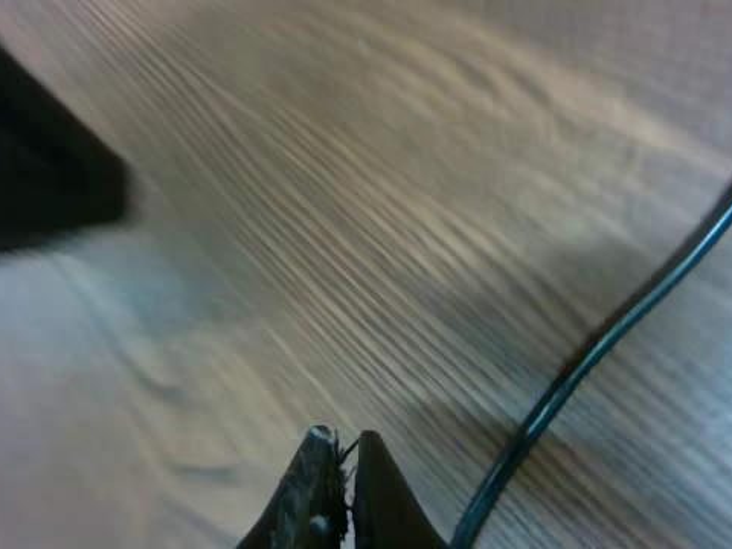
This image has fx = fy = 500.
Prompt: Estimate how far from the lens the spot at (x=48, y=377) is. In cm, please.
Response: 21.8 cm

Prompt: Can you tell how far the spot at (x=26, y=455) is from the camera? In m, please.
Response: 0.214 m

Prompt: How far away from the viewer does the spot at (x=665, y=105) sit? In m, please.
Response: 0.126 m

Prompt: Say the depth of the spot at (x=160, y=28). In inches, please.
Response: 9.1 in

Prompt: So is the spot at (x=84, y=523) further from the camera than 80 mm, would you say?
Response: yes

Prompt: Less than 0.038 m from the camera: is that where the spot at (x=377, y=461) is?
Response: no

